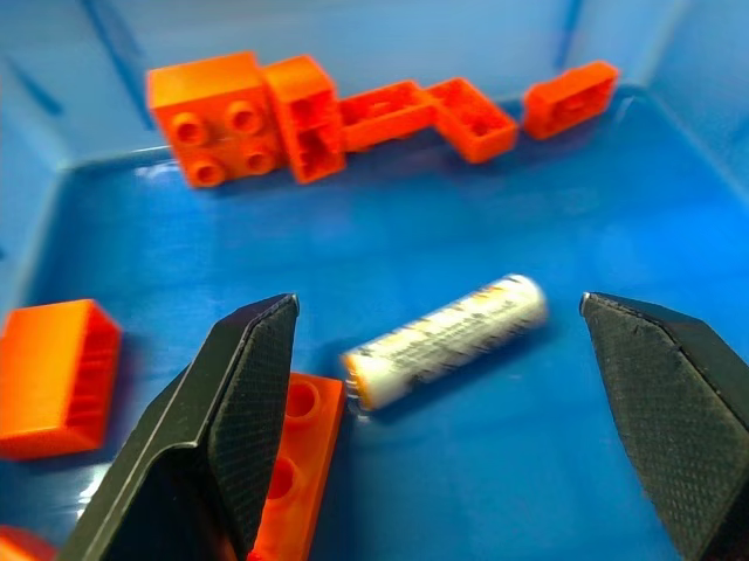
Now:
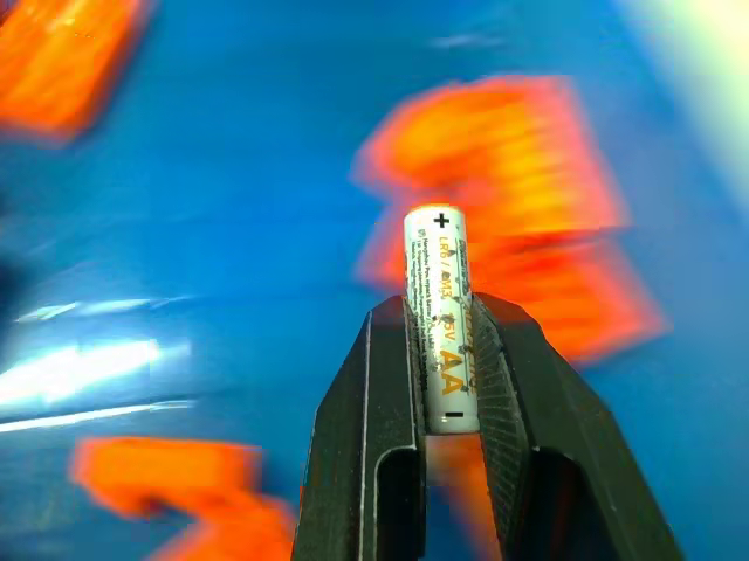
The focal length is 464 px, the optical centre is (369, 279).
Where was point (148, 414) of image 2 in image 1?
out of view
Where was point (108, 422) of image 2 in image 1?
out of view
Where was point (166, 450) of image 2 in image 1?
out of view
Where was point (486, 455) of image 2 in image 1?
on the gripper
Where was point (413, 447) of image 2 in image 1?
on the gripper
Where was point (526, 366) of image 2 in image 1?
on the gripper
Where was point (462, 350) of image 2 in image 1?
moved
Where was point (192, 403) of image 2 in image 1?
out of view
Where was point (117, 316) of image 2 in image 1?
out of view
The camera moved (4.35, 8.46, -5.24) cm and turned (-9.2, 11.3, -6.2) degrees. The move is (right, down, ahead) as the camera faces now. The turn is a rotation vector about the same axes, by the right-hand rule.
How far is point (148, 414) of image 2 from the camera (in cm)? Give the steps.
Match in image 1: out of view, so can't triangulate
Depth ≈ 11.4 cm
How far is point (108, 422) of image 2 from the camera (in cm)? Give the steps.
Match in image 1: out of view, so can't triangulate
Depth ≈ 11.2 cm
